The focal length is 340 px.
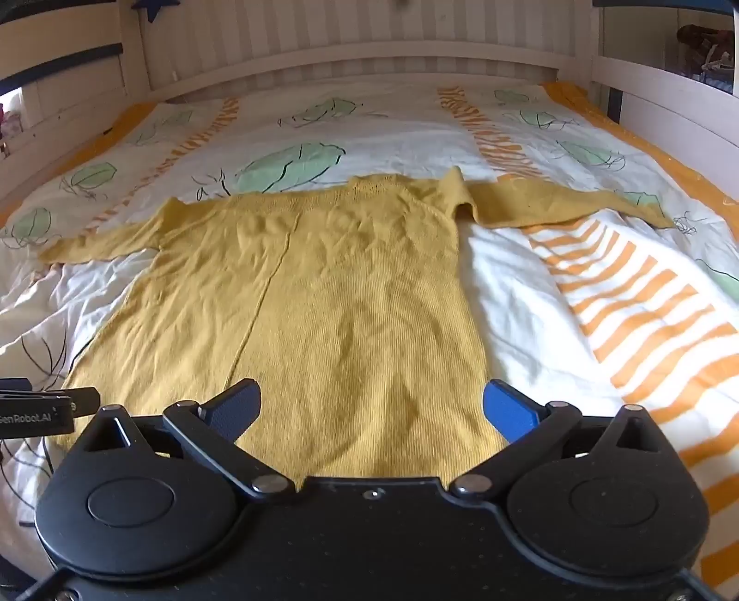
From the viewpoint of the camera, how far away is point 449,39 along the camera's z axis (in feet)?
3.356

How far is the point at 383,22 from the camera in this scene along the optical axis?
100.1cm

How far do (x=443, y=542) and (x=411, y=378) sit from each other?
0.631 feet

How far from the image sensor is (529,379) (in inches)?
8.78

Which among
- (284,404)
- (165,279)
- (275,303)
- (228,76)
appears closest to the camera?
(284,404)

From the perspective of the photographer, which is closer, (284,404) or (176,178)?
(284,404)

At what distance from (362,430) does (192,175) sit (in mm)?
725

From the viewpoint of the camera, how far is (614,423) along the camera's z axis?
0.070 m

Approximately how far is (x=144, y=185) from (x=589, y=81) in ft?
5.040

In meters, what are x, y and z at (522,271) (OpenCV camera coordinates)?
(0.144, -0.033, 0.313)

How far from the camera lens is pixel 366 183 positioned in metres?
0.493

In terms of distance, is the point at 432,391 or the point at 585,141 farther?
the point at 585,141

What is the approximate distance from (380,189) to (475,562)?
1.574 ft

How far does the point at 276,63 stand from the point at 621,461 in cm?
151.9

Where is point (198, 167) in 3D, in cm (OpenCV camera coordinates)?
(-42.9, -33.8, 71.5)

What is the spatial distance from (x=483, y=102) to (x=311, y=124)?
0.564 metres

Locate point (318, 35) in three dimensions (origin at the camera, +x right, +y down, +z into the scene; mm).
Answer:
(-224, -1068, 1045)

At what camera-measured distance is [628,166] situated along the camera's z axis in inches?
21.26

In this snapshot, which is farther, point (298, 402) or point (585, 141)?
point (585, 141)

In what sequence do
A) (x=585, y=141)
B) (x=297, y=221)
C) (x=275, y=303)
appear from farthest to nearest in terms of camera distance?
(x=585, y=141)
(x=297, y=221)
(x=275, y=303)

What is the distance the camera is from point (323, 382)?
0.236 m

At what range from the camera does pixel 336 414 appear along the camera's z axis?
21.8 centimetres

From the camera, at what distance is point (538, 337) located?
0.821 ft
